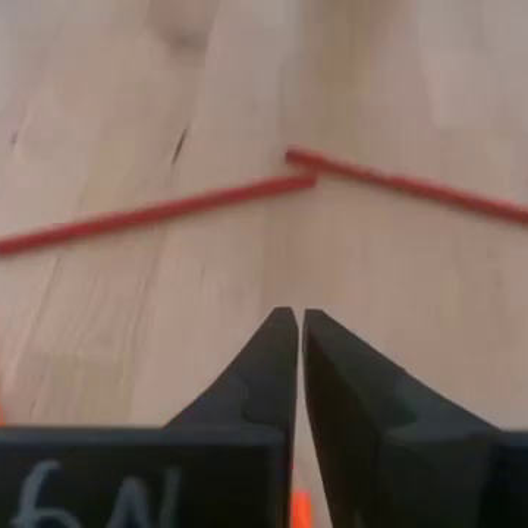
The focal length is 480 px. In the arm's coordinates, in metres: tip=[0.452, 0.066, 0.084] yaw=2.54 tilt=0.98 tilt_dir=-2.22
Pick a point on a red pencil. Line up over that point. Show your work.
Red pencil: pixel (511, 211)
Spot straight below the gripper: (263, 445)
Gap right in the image: about 0.131 m
Gap up in the image: about 0.117 m
Image right, in the arm's axes = (cos(yaw), sin(yaw)) = (cos(2.54), sin(2.54)) = (-0.824, 0.566)
Image up, in the arm's axes = (-sin(yaw), cos(yaw)) = (-0.566, -0.824)
Move = gap right * image right + gap up * image up = 0.131 * (-0.824, 0.566) + 0.117 * (-0.566, -0.824) = (-0.174, -0.022) m
New position = tip + move = (0.452, 0.066) + (-0.174, -0.022) = (0.278, 0.044) m
Length of the move = sqrt((-0.174)^2 + (-0.022)^2) = 0.175 m
Already lined up (within 0.02 m)? 0.175 >= 0.02, so no
